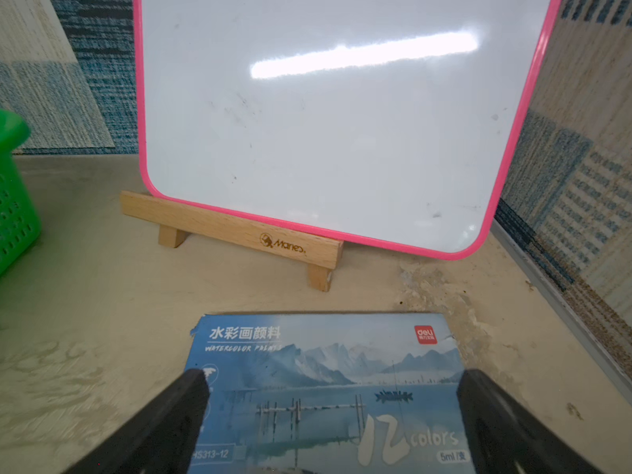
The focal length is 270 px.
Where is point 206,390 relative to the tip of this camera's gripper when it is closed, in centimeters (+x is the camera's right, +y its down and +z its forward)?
(-4.7, 0.3, 0.7)

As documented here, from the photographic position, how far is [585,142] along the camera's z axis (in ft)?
0.831

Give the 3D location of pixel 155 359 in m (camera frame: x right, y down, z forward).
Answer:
(-0.113, 0.081, 0.198)

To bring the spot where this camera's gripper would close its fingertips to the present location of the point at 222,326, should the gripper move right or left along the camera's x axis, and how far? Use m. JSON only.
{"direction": "left", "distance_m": 0.074}

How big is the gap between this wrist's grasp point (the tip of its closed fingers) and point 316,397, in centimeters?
7.9

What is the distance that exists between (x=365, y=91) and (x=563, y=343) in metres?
0.241

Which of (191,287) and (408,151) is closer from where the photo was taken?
(408,151)

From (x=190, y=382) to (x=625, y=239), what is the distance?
35.4 cm

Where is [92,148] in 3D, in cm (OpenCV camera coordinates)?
(-36.0, -13.4, 45.5)

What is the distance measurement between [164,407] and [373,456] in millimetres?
117

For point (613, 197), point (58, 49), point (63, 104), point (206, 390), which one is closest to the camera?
point (206, 390)

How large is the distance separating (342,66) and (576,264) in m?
0.309

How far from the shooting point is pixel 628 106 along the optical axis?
8.53 inches

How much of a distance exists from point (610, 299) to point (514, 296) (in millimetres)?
102

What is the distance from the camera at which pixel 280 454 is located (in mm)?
143

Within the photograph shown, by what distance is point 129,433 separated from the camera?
0.069 meters

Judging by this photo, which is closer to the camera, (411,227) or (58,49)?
(411,227)

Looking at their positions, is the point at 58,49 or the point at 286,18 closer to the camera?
the point at 286,18

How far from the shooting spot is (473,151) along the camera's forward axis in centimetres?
17.9

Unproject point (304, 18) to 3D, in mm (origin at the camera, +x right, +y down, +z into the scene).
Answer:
(-7, -137, 179)

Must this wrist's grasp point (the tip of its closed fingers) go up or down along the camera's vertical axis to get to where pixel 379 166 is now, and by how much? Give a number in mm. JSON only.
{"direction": "up", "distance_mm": 99}

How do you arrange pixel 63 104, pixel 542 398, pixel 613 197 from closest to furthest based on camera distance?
pixel 542 398, pixel 613 197, pixel 63 104

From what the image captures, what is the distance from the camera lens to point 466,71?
0.168m

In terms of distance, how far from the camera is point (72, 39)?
37.1cm

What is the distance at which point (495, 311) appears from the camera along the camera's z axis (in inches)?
8.83

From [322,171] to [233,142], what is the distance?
73mm

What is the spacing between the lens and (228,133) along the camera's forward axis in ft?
0.684
